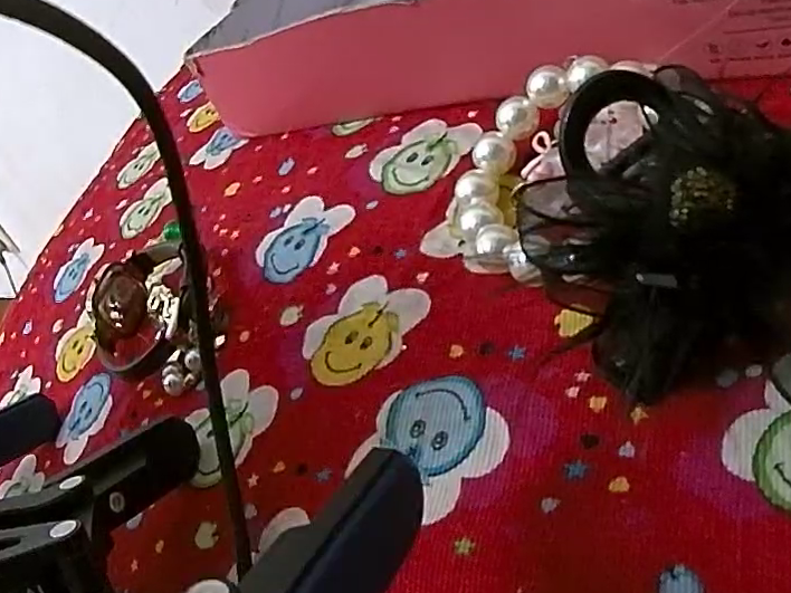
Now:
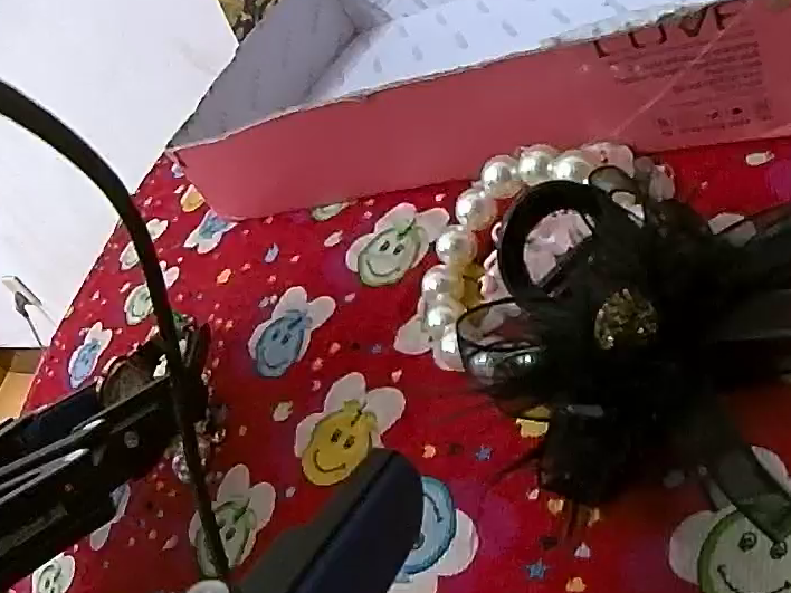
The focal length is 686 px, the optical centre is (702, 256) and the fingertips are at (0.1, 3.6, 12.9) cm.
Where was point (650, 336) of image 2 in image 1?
[728, 211]
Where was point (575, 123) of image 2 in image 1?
[625, 43]
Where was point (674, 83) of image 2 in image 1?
[730, 7]
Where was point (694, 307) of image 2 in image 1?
[769, 192]
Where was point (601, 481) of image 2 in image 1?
[659, 372]
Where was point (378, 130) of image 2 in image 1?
[419, 38]
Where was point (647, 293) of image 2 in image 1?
[724, 171]
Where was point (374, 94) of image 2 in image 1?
out of view
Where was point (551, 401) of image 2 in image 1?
[617, 275]
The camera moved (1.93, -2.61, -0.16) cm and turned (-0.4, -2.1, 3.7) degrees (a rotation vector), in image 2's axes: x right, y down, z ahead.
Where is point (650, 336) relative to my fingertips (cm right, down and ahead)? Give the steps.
In image 1: (728, 211)
Lens distortion: small
Corrected for the turn = (728, 211) rotated by (0.4, 2.1, -3.7) degrees = (750, 204)
Shift in y = 204 - 336 = -132 px
Pixels from centre = 204 - 256 = -52 px
Depth = (focal length * move down - pixels from centre * move ahead) / shift = (686 * (-2.61) - (-52) * (-0.16)) / (-132) = (-1790.46 - 8.32) / (-132) = -1798.78 / (-132) = 13.6 cm
Right of the camera = (x - centre x) * depth / focal length = (650 - 702) * 13.6 / 686 = -1.0 cm
Down from the camera = (y - centre y) * depth / focal length = (336 - 256) * 13.6 / 686 = 1.6 cm
Offset = (right, down, depth) - fingertips = (-1.0, 1.6, 13.6) - (0.1, 3.6, 12.9) = (-1.1, -2.0, 0.7) cm
If I closed now, would that point be between the fingertips? no
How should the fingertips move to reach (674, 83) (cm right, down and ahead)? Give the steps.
In image 1: (730, 7)
Lens distortion: too large to triangulate
Depth ~ 19.9 cm
Right of the camera = (x - centre x) * depth / focal length = (674 - 702) * 19.9 / 686 = -0.8 cm
Down from the camera = (y - centre y) * depth / focal length = (83 - 256) * 19.9 / 686 = -5.0 cm
Offset = (right, down, depth) - fingertips = (-0.8, -5.0, 19.9) - (0.1, 3.6, 12.9) = (-0.9, -8.6, 7.0) cm
If I closed now, would that point be between the fingertips? no
